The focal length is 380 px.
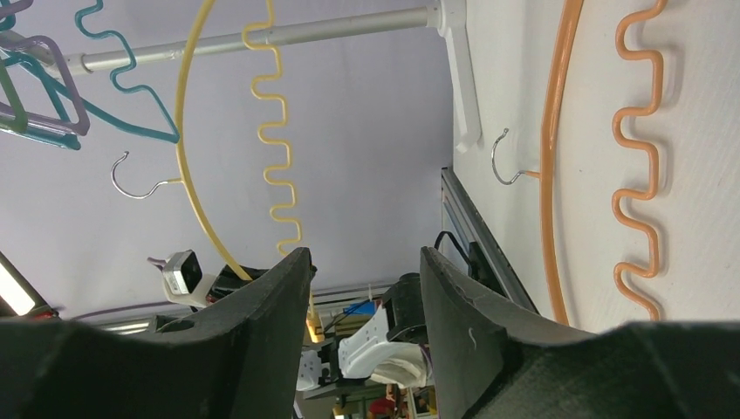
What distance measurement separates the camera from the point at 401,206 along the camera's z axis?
800 millimetres

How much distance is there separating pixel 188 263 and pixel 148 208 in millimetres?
374

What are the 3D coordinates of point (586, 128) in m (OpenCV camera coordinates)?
(0.153, -0.057, 0.262)

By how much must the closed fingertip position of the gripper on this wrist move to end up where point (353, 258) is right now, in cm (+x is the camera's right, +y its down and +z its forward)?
(-3.1, 9.3, 71.8)

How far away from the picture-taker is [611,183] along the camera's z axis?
9.59 inches

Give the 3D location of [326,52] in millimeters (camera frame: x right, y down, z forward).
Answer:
(-68, -259, 618)

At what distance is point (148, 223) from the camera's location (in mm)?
769

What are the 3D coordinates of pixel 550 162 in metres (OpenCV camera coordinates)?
(0.150, -0.040, 0.310)

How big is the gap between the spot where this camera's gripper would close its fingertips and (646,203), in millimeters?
175

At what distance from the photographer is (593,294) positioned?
0.925 ft

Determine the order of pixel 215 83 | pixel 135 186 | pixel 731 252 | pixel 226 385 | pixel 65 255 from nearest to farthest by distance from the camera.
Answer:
pixel 226 385, pixel 731 252, pixel 215 83, pixel 135 186, pixel 65 255

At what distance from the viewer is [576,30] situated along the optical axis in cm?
25.7

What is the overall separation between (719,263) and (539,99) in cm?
18.9

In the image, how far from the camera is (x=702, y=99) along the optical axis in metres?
0.172

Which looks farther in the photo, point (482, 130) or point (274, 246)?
point (274, 246)

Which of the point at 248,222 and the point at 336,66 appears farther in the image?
the point at 248,222

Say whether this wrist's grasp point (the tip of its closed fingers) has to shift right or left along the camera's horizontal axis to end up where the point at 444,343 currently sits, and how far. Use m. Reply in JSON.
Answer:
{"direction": "right", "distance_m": 0.022}

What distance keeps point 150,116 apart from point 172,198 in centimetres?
16.8

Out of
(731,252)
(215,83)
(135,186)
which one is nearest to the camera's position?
(731,252)

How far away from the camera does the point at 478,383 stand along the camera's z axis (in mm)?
72

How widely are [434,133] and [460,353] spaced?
0.661 m

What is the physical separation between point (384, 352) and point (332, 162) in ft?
1.180

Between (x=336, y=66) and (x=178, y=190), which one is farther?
(x=178, y=190)

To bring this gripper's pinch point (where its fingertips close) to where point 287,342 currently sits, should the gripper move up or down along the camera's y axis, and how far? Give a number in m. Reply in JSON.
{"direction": "down", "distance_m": 0.021}

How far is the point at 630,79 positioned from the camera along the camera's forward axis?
21.3 cm

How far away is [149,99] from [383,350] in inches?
22.09

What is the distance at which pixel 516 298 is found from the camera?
0.439m
